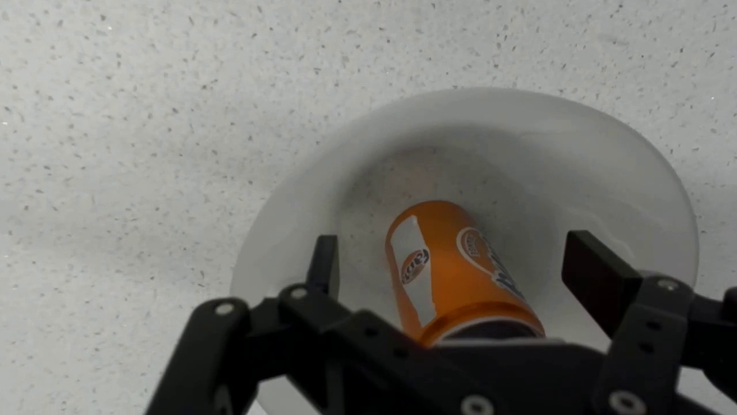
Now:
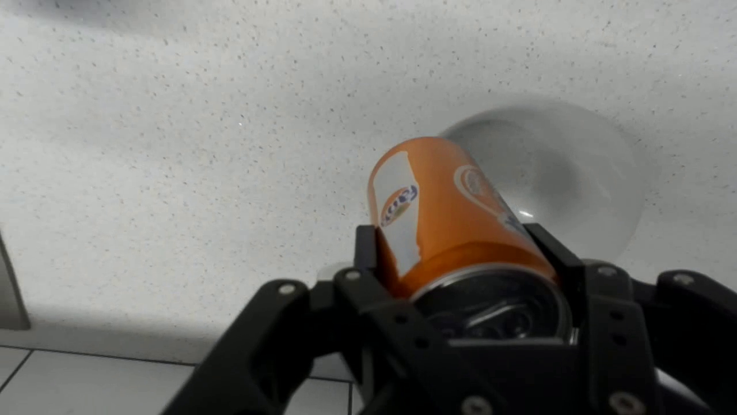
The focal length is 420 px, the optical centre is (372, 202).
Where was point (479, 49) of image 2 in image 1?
[422, 27]
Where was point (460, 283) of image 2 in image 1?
moved
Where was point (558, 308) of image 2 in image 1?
moved
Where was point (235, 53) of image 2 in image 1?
out of view
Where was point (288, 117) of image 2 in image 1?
[94, 116]
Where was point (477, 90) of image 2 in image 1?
[417, 96]
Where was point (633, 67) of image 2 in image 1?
[649, 79]
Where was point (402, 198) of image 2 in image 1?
moved
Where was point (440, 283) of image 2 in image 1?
moved
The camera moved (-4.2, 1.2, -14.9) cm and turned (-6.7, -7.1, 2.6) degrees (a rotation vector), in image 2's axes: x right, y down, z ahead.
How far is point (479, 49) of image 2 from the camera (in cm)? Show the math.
Match in image 1: (422, 27)
Lens distortion: small
Corrected for the turn = (422, 27) rotated by (6.7, 7.1, -2.6) degrees = (471, -42)
Shift in y = -42 - 49 = -91 px
Pixels from centre = -42 - 202 = -244 px
Depth = (focal length · move down - pixels from centre · move ahead) / shift = (420 · 1.2 - (-244) · (-14.9)) / (-91) = (504 - 3635.6) / (-91) = -3131.6 / (-91) = 34.4 cm
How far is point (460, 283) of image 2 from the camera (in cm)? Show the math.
Match in image 1: it moved, so can't triangulate
Estimated depth ≈ 12.4 cm
